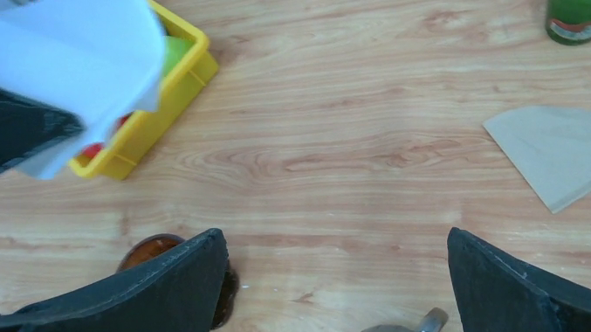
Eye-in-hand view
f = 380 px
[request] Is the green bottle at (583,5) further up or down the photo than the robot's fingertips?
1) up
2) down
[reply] 1)
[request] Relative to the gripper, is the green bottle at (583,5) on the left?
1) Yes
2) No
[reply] 2)
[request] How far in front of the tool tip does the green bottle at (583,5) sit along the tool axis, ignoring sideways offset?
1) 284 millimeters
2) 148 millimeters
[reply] 1)
